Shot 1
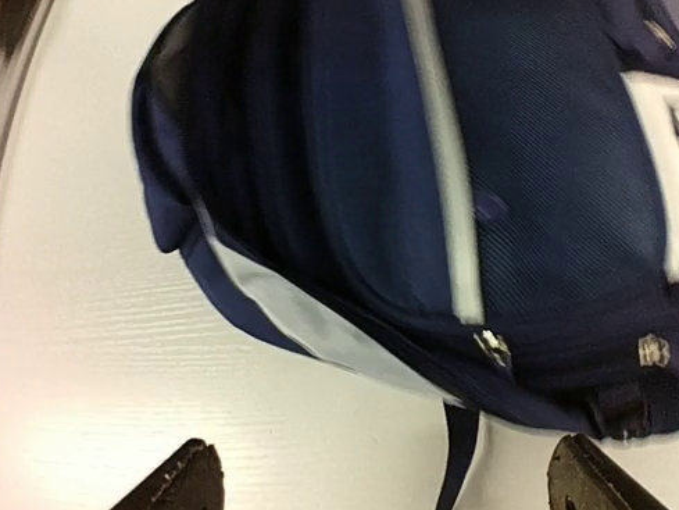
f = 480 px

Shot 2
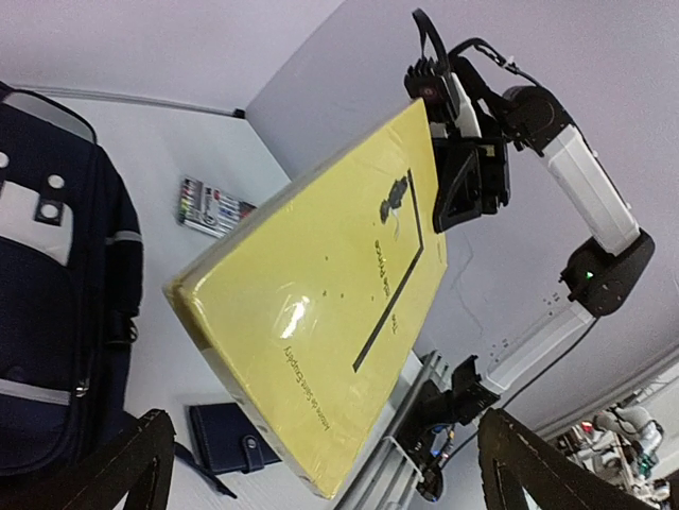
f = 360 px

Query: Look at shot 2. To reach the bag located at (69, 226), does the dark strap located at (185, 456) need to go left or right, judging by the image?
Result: left
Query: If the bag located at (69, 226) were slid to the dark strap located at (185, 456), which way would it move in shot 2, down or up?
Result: down
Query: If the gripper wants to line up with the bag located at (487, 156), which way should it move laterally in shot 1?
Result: right
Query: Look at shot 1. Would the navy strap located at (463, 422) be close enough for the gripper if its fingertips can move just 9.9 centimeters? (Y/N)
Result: N
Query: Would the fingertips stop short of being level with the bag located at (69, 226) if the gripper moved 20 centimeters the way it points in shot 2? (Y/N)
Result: N
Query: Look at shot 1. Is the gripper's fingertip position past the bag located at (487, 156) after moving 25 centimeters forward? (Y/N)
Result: Y
